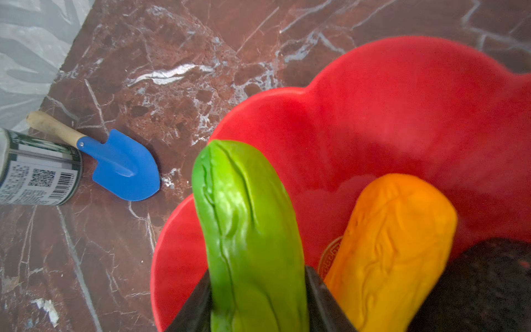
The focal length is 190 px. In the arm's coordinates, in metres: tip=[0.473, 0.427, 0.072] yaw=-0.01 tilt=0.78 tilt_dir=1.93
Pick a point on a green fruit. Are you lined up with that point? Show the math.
Green fruit: at (246, 213)
Spot straight below the gripper: (256, 274)
Offset right in the image ≈ 0.008 m, after correcting for the viewing angle (in raw pixels, the point is left of the landing spot)
Offset up in the image ≈ 0.027 m
Image right, in the arm's axes = (cos(yaw), sin(yaw)) = (cos(-0.01), sin(-0.01)) = (1.000, -0.010)
Image up, in the arm's axes = (-sin(yaw), cos(yaw)) = (0.010, 1.000)
Move = offset right × image right + offset up × image up = 0.008 × (1.000, -0.010) + 0.027 × (0.010, 1.000) = (0.008, 0.027) m
Target = tip + move = (0.473, 0.427) + (0.008, 0.027) = (0.481, 0.454) m
Distance to move = √(0.008² + 0.027²) = 0.028 m
Lined up (within 0.02 m)? 0.028 ≥ 0.02, so no
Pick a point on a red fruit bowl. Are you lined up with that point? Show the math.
Red fruit bowl: at (415, 106)
Spot straight below the gripper: (256, 274)
Offset right in the image ≈ 0.087 m
Offset up in the image ≈ 0.081 m
Image right, in the arm's axes = (cos(yaw), sin(yaw)) = (cos(-0.01), sin(-0.01)) = (1.000, -0.010)
Image up, in the arm's axes = (-sin(yaw), cos(yaw)) = (0.010, 1.000)
Move = offset right × image right + offset up × image up = 0.087 × (1.000, -0.010) + 0.081 × (0.010, 1.000) = (0.088, 0.080) m
Target = tip + move = (0.473, 0.427) + (0.088, 0.080) = (0.561, 0.507) m
Distance to move = √(0.088² + 0.080²) = 0.119 m
Lined up (within 0.02 m)? 0.119 ≥ 0.02, so no
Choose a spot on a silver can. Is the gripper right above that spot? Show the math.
Silver can: at (41, 165)
Spot straight below the gripper: (256, 274)
Offset right in the image ≈ -0.249 m
Offset up in the image ≈ 0.077 m
Image right, in the arm's axes = (cos(yaw), sin(yaw)) = (cos(-0.01), sin(-0.01)) = (1.000, -0.010)
Image up, in the arm's axes = (-sin(yaw), cos(yaw)) = (0.010, 1.000)
Move = offset right × image right + offset up × image up = -0.249 × (1.000, -0.010) + 0.077 × (0.010, 1.000) = (-0.248, 0.079) m
Target = tip + move = (0.473, 0.427) + (-0.248, 0.079) = (0.225, 0.506) m
Distance to move = √((-0.248)² + 0.079²) = 0.260 m
Lined up (within 0.02 m)? 0.260 ≥ 0.02, so no
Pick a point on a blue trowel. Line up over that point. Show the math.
Blue trowel: at (126, 172)
Spot straight below the gripper: (256, 274)
Offset right in the image ≈ -0.166 m
Offset up in the image ≈ 0.070 m
Image right, in the arm's axes = (cos(yaw), sin(yaw)) = (cos(-0.01), sin(-0.01)) = (1.000, -0.010)
Image up, in the arm's axes = (-sin(yaw), cos(yaw)) = (0.010, 1.000)
Move = offset right × image right + offset up × image up = -0.166 × (1.000, -0.010) + 0.070 × (0.010, 1.000) = (-0.165, 0.072) m
Target = tip + move = (0.473, 0.427) + (-0.165, 0.072) = (0.308, 0.499) m
Distance to move = √((-0.165)² + 0.072²) = 0.180 m
Lined up to begin with (within 0.02 m)? 0.180 ≥ 0.02, so no
